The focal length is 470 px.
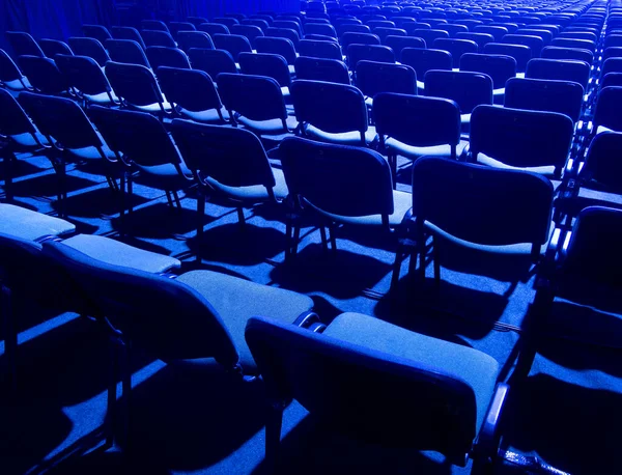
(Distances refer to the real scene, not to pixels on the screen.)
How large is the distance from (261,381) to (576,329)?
1.75 meters

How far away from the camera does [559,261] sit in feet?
6.61

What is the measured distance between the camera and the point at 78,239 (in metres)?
2.38

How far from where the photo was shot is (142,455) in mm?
1854

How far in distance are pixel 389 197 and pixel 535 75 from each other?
12.4 ft

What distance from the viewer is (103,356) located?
2.32m

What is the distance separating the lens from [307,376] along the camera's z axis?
1.27 m

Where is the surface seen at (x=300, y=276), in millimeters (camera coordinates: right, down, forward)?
(-69, 246, 2971)

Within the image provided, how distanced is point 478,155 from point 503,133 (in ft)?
1.60

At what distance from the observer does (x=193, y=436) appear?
1.93 meters

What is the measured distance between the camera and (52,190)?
4.12 m

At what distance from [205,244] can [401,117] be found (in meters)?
1.73

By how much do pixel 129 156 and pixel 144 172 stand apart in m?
0.16

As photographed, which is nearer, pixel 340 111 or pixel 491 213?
pixel 491 213

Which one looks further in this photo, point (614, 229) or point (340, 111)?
point (340, 111)

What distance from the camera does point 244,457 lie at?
183 cm

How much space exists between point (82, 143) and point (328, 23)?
290 inches

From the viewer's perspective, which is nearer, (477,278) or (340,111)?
(477,278)

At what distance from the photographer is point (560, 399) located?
6.72 feet

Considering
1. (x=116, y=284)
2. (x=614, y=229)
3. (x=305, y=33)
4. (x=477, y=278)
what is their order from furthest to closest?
(x=305, y=33) → (x=477, y=278) → (x=614, y=229) → (x=116, y=284)

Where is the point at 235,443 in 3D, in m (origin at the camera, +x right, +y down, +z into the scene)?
(-0.30, 0.83, 1.89)

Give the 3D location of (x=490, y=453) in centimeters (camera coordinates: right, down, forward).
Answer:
(48, 58, 125)

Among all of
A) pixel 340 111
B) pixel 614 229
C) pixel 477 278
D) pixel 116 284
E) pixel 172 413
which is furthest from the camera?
pixel 340 111
